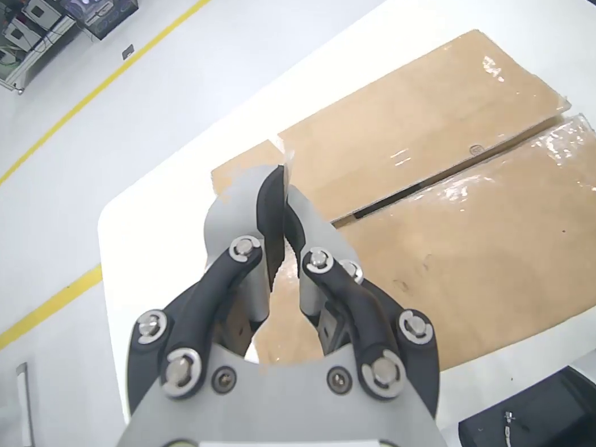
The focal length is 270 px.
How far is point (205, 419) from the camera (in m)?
0.053
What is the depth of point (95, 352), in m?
1.236
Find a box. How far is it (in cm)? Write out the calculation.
Pixel: (443, 205)
Edges: (371, 84), (511, 343)
Size in pixels = √((511 - 371)² + (343 - 84)²) = 294 px
Real size ≈ 24.2 cm
Distance from the camera = focal length × real size / size in pixels = 270 × 24.2 / 294 = 22.2 cm
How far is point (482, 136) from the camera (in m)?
0.215
